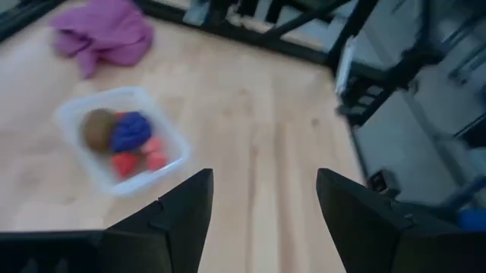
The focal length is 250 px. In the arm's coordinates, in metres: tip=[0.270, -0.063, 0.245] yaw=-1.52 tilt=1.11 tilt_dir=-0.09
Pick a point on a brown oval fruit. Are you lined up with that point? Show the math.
Brown oval fruit: pixel (100, 120)
Spot straight below the gripper: below the picture
Error right in the picture ~ -0.167 m
Error up in the picture ~ 0.191 m
Picture right, in the arm's axes = (cos(yaw), sin(yaw)) = (cos(-1.52), sin(-1.52)) = (0.051, -0.999)
Picture up, in the arm's axes = (-sin(yaw), cos(yaw)) = (0.999, 0.051)
Move = error right * picture right + error up * picture up = -0.167 * (0.051, -0.999) + 0.191 * (0.999, 0.051) = (0.182, 0.177) m
Goal = tip + move = (0.270, -0.063) + (0.182, 0.177) = (0.452, 0.114) m
Length of the move = sqrt(0.182**2 + 0.177**2) = 0.254 m
Lined up (within 0.02 m)? 0.254 >= 0.02, so no
